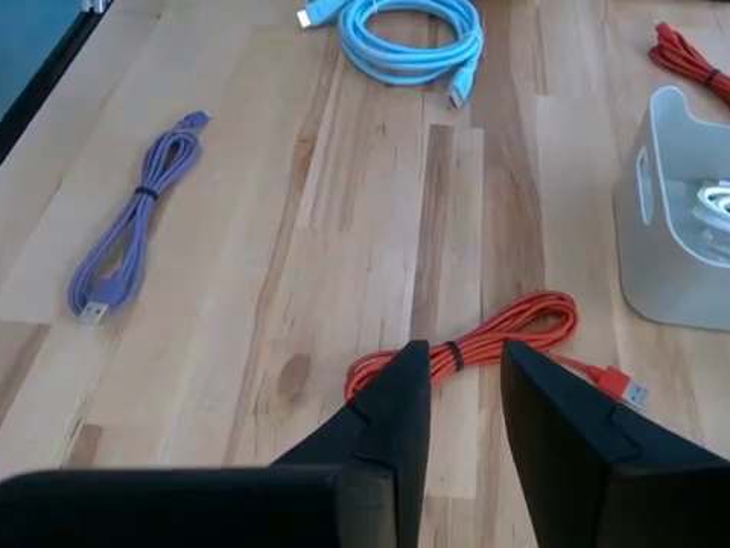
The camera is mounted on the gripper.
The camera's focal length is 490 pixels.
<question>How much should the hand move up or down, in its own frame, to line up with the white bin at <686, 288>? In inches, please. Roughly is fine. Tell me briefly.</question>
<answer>Move the gripper 2 in down.</answer>
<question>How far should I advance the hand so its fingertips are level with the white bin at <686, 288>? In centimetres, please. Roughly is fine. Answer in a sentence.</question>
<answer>Only counting the approach direction, the white bin at <686, 288> is forward of the fingertip plane by 16 cm.</answer>
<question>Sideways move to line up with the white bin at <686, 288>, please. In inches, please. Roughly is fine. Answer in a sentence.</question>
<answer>The horizontal offset in the image from the tool tip to the white bin at <686, 288> is 5 in to the right.</answer>
